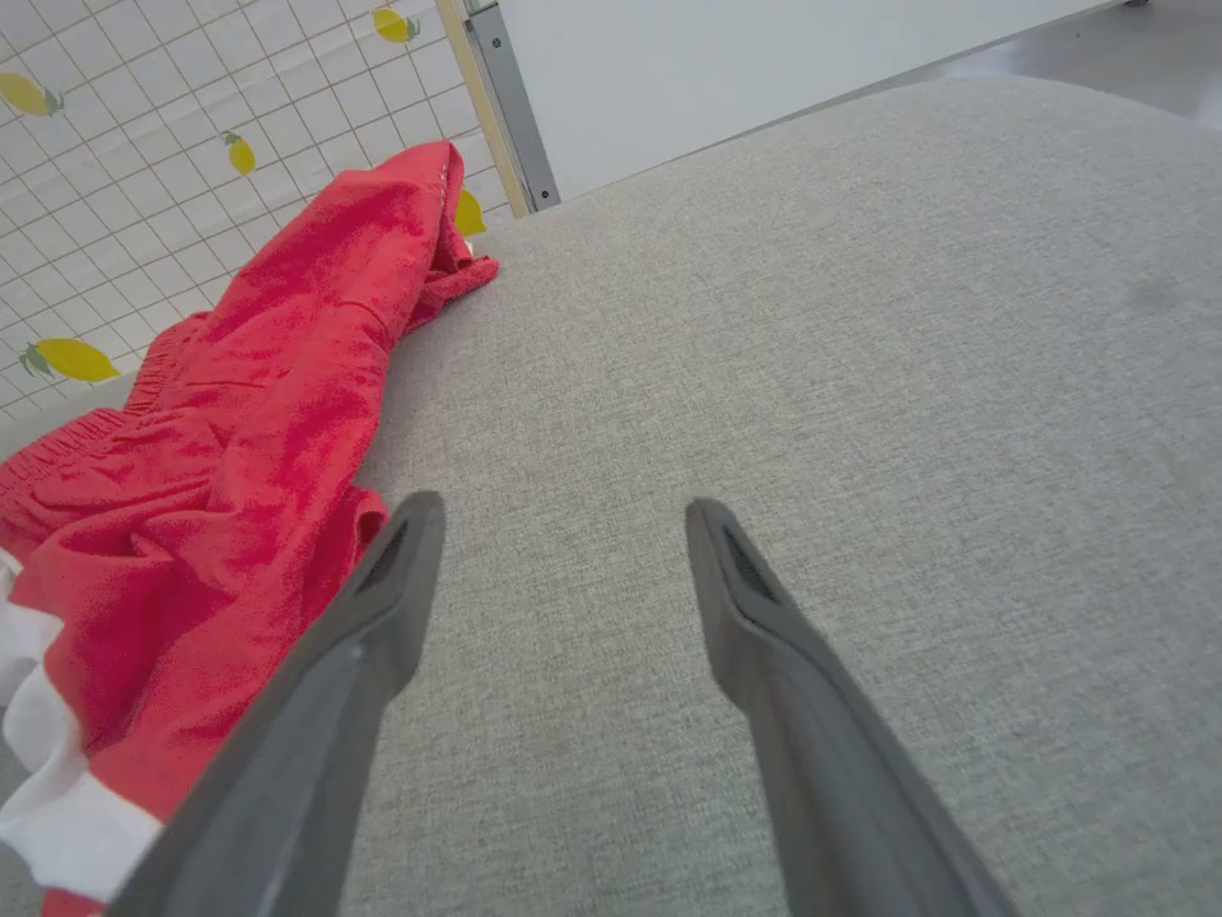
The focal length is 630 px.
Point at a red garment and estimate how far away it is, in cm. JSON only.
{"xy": [161, 536], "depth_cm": 18.3}
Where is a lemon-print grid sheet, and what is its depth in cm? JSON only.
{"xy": [24, 170], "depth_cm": 73.0}
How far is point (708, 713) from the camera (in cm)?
13.9
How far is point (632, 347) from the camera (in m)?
0.236
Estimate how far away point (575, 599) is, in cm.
16.9
